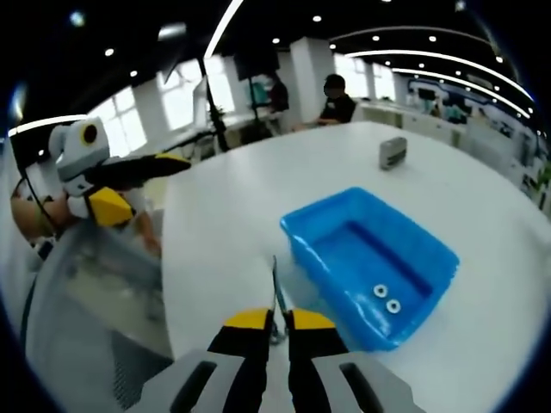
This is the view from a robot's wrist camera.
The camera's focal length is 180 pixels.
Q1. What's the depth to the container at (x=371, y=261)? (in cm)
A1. 19.2

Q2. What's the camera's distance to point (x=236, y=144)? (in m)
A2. 2.516

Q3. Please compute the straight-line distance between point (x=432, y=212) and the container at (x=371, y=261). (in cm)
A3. 17.8

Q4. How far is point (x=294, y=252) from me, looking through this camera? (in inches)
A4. 8.1

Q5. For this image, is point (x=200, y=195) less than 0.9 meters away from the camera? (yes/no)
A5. yes

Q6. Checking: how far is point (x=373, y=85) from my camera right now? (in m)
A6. 3.882

